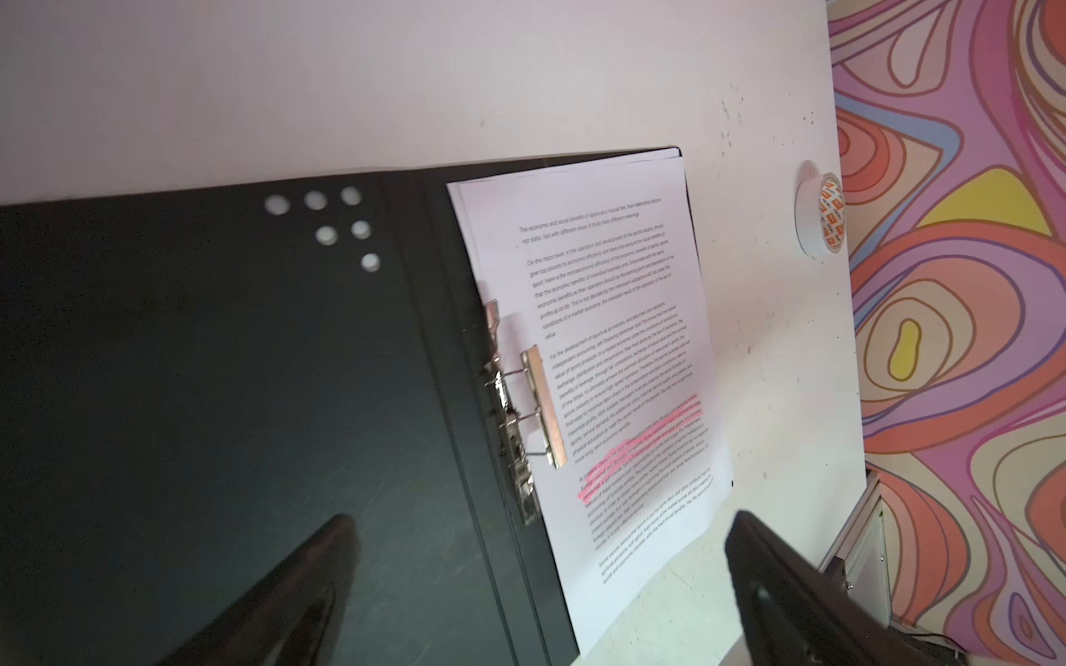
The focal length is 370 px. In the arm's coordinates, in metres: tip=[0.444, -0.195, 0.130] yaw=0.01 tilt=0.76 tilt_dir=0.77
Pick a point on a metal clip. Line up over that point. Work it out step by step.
Metal clip: pixel (542, 403)
Where the gripper would land: (402, 441)
Offset right in the image ≈ 0.084 m
Offset up in the image ≈ 0.010 m
Image right, in the arm's axes = (cos(yaw), sin(yaw)) = (cos(0.01), sin(0.01)) = (1.000, 0.010)
Image up, in the arm's axes = (-sin(yaw), cos(yaw)) = (-0.010, 1.000)
Move = offset right × image right + offset up × image up = 0.084 × (1.000, 0.010) + 0.010 × (-0.010, 1.000) = (0.084, 0.011) m
New position = tip + move = (0.444, -0.195) + (0.084, 0.011) = (0.528, -0.184) m
Distance to move = √(0.084² + 0.011²) = 0.085 m
Lined up to begin with (within 0.02 m)? 0.085 ≥ 0.02, so no
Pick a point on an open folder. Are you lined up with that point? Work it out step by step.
Open folder: pixel (231, 376)
Where the gripper would land: (402, 441)
Offset right in the image ≈ -0.069 m
Offset up in the image ≈ 0.035 m
Image right, in the arm's axes = (cos(yaw), sin(yaw)) = (cos(0.01), sin(0.01)) = (1.000, 0.010)
Image up, in the arm's axes = (-sin(yaw), cos(yaw)) = (-0.010, 1.000)
Move = offset right × image right + offset up × image up = -0.069 × (1.000, 0.010) + 0.035 × (-0.010, 1.000) = (-0.069, 0.034) m
New position = tip + move = (0.444, -0.195) + (-0.069, 0.034) = (0.375, -0.161) m
Distance to move = √((-0.069)² + 0.034²) = 0.077 m
Lined up (within 0.02 m)? 0.077 ≥ 0.02, so no
